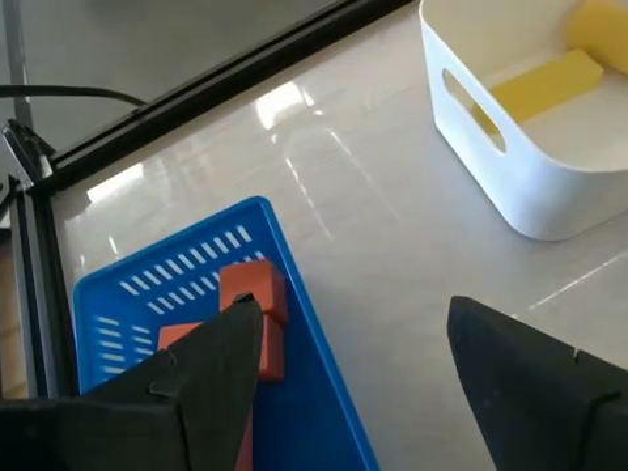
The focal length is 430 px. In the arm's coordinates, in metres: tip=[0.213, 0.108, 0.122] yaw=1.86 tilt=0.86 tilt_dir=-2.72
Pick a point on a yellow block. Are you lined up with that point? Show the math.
Yellow block: pixel (627, 41)
Spot straight below the gripper: (378, 392)
Error right in the picture: about 0.161 m
Error up in the picture: about 0.185 m
Picture right, in the arm's axes = (cos(yaw), sin(yaw)) = (cos(1.86), sin(1.86)) = (-0.285, 0.958)
Picture up, in the arm's axes = (-sin(yaw), cos(yaw)) = (-0.958, -0.285)
Move = error right * picture right + error up * picture up = 0.161 * (-0.285, 0.958) + 0.185 * (-0.958, -0.285) = (-0.223, 0.102) m
Target = tip + move = (0.213, 0.108) + (-0.223, 0.102) = (-0.010, 0.210) m
Length of the move = sqrt((-0.223)^2 + 0.102^2) = 0.245 m
Lined up (within 0.02 m)? 0.245 >= 0.02, so no
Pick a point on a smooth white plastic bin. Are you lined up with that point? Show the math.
Smooth white plastic bin: pixel (552, 172)
Spot straight below the gripper: (378, 392)
Error right in the picture: about 0.078 m
Error up in the picture: about 0.070 m
Picture right, in the arm's axes = (cos(yaw), sin(yaw)) = (cos(1.86), sin(1.86)) = (-0.285, 0.958)
Picture up, in the arm's axes = (-sin(yaw), cos(yaw)) = (-0.958, -0.285)
Move = error right * picture right + error up * picture up = 0.078 * (-0.285, 0.958) + 0.070 * (-0.958, -0.285) = (-0.089, 0.055) m
Target = tip + move = (0.213, 0.108) + (-0.089, 0.055) = (0.124, 0.163) m
Length of the move = sqrt((-0.089)^2 + 0.055^2) = 0.105 m
Lined up (within 0.02 m)? 0.105 >= 0.02, so no
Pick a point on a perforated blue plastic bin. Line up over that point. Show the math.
Perforated blue plastic bin: pixel (153, 292)
Spot straight below the gripper: (378, 392)
Error right in the picture: about -0.121 m
Error up in the picture: about 0.053 m
Picture right, in the arm's axes = (cos(yaw), sin(yaw)) = (cos(1.86), sin(1.86)) = (-0.285, 0.958)
Picture up, in the arm's axes = (-sin(yaw), cos(yaw)) = (-0.958, -0.285)
Move = error right * picture right + error up * picture up = -0.121 * (-0.285, 0.958) + 0.053 * (-0.958, -0.285) = (-0.016, -0.131) m
Target = tip + move = (0.213, 0.108) + (-0.016, -0.131) = (0.197, -0.023) m
Length of the move = sqrt((-0.016)^2 + (-0.131)^2) = 0.132 m
Lined up before the move (within 0.02 m)? 0.132 >= 0.02, so no
